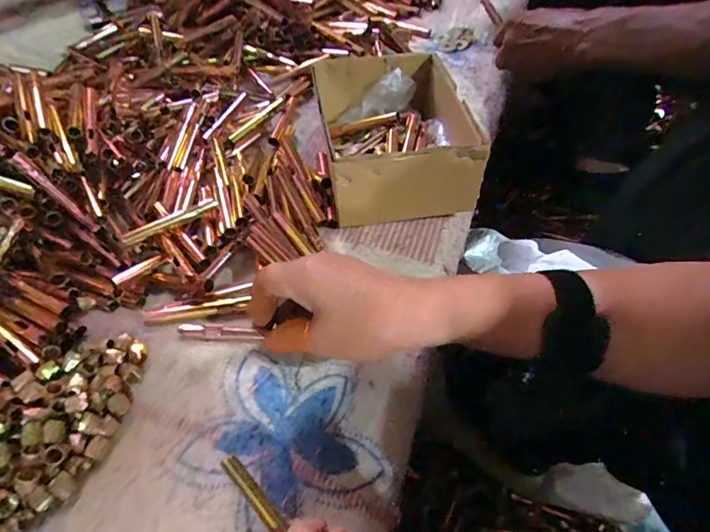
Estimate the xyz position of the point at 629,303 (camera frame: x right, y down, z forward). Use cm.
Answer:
(16.4, 2.3, 27.2)

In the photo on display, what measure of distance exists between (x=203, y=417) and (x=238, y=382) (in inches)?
1.20

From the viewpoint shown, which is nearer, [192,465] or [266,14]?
[192,465]

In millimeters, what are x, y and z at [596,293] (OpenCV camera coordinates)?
(148, 17, 278)

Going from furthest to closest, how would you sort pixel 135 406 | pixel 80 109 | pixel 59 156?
1. pixel 80 109
2. pixel 59 156
3. pixel 135 406

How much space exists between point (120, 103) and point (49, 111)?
79 mm

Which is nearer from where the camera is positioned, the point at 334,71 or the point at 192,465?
the point at 192,465

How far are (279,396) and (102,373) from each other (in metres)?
0.12

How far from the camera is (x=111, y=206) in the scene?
0.41 meters

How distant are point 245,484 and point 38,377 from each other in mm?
174

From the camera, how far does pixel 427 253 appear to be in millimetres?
401

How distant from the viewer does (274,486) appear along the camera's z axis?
26.9 cm

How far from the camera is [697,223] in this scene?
462mm

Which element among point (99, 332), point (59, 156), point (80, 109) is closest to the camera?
point (99, 332)

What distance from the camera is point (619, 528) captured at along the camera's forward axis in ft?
2.06

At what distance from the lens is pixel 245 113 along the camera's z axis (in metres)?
0.52

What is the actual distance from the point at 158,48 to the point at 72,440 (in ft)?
1.54

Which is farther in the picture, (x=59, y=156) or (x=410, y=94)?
(x=410, y=94)

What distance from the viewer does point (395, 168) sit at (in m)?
0.37

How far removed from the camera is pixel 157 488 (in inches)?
10.42

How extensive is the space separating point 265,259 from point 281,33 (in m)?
0.35

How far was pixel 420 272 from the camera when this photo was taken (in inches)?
15.33

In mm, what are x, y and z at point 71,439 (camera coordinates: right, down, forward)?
(-175, 107, 282)
